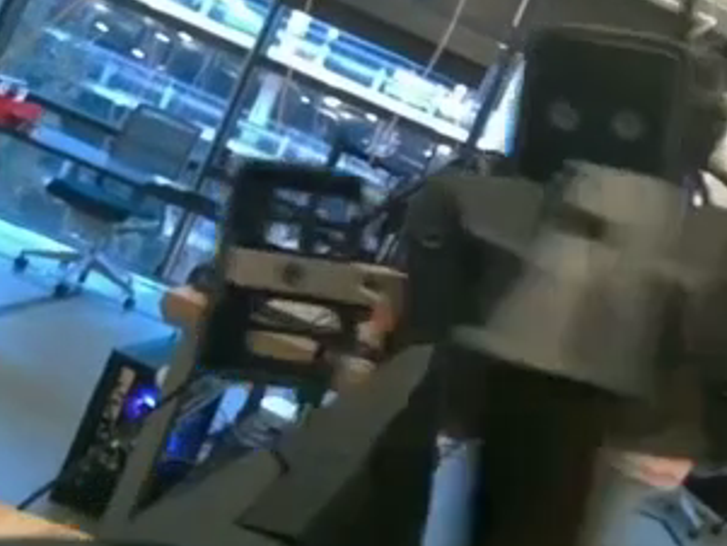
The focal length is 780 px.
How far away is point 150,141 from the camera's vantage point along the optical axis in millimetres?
4761

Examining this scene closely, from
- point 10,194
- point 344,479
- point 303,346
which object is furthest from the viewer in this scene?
point 10,194

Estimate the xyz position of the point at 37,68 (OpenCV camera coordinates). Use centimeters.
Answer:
(-181.2, -117.0, 485.2)

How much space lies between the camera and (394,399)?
0.087 metres

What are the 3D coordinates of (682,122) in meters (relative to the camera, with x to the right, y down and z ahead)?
(0.087, -0.041, 0.201)

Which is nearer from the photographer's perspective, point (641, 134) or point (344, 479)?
point (344, 479)

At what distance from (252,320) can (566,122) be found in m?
0.097

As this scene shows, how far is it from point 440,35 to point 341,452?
471.7cm

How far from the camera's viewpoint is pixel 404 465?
0.086 m

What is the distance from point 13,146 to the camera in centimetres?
495.3

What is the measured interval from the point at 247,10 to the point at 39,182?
5.128 feet

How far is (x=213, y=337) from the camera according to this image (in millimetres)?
207

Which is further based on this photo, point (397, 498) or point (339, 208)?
point (339, 208)

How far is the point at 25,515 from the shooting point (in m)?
0.807

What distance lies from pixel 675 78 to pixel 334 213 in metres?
0.098

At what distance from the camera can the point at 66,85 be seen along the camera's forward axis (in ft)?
15.833

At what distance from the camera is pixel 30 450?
9.517ft

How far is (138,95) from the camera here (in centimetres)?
477.4

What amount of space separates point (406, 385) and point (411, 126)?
4612 millimetres

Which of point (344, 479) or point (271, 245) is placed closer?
point (344, 479)

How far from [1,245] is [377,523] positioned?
17.556 ft

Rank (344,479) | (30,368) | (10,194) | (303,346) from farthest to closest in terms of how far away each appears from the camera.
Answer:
(10,194) > (30,368) > (303,346) > (344,479)

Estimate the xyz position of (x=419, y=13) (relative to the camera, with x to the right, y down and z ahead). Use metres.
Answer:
(0.327, -1.522, 4.553)
